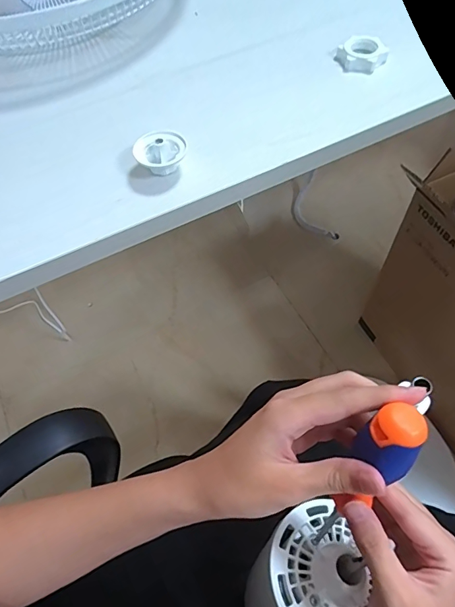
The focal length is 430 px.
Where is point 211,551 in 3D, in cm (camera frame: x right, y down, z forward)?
(-1.6, 24.1, 41.5)

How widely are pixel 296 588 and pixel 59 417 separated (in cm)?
31.6

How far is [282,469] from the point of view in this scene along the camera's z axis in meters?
0.263

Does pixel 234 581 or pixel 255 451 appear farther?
pixel 234 581

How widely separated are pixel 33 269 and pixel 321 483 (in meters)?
0.289

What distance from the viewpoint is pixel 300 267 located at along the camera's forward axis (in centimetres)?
124.1

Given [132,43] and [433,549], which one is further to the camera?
[132,43]

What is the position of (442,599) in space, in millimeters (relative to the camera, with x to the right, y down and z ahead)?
(137, 189, 273)

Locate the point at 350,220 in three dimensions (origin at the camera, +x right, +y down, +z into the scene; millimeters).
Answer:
(365, -248, 1268)

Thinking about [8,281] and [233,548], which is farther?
[233,548]

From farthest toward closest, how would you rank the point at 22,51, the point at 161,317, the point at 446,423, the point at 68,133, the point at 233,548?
the point at 161,317
the point at 446,423
the point at 22,51
the point at 68,133
the point at 233,548

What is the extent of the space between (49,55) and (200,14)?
0.665 feet

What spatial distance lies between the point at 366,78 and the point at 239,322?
0.769m

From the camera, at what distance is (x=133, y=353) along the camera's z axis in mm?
1148

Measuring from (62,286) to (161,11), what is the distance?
2.866 ft

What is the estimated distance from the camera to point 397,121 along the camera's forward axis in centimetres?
45.1

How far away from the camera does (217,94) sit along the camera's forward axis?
47.4cm

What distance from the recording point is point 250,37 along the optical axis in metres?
0.526

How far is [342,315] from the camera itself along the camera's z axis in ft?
3.697

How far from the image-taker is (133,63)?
0.519 metres

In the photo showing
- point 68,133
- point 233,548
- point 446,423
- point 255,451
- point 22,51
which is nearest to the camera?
point 255,451

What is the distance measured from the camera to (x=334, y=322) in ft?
3.700

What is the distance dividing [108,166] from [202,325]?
0.782 metres
